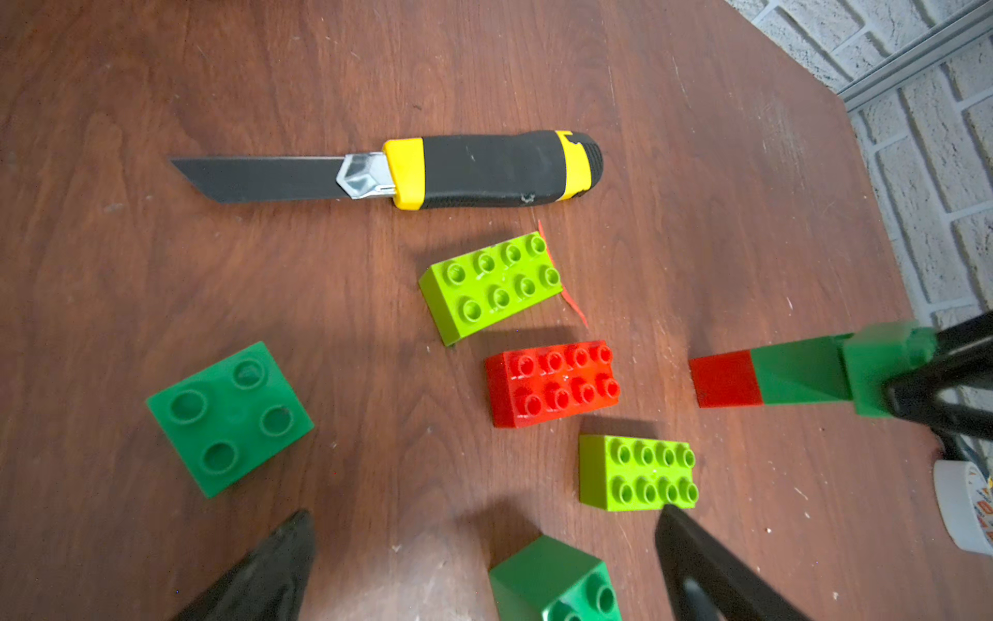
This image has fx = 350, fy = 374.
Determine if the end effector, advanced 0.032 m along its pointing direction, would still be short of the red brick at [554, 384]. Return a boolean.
True
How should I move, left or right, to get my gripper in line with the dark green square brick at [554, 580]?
Right
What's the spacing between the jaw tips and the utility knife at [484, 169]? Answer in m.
0.143 m
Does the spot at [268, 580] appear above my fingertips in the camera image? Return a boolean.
False
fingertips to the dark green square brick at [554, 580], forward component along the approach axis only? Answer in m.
0.011 m
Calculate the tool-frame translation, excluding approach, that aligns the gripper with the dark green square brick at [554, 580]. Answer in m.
0.024 m to the right; 0.049 m down
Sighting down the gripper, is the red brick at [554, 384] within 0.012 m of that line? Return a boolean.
False
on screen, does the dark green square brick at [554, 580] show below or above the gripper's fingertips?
Below
